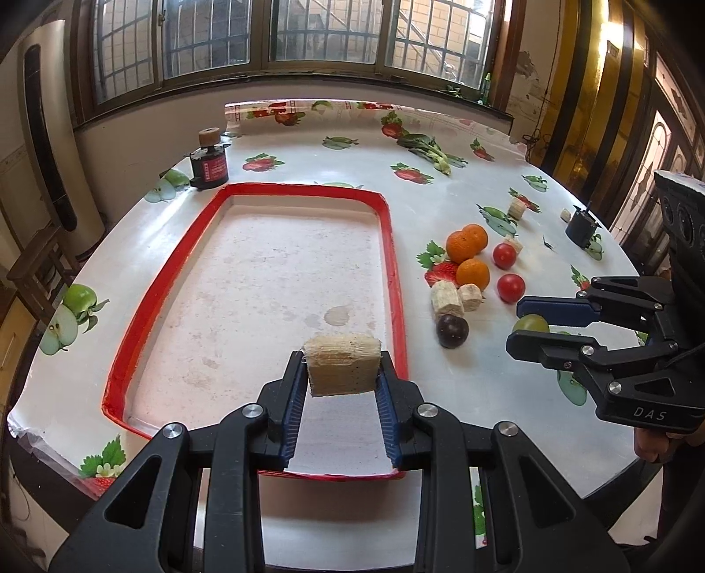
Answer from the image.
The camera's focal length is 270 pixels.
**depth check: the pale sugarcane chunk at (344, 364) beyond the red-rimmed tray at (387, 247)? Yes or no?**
No

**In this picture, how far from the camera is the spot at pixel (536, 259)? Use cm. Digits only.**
31.6

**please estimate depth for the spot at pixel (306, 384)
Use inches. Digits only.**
4.1

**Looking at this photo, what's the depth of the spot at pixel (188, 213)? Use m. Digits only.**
0.318

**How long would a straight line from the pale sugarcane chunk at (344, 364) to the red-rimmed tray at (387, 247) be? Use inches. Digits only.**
7.1

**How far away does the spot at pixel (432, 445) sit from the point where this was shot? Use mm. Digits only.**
65

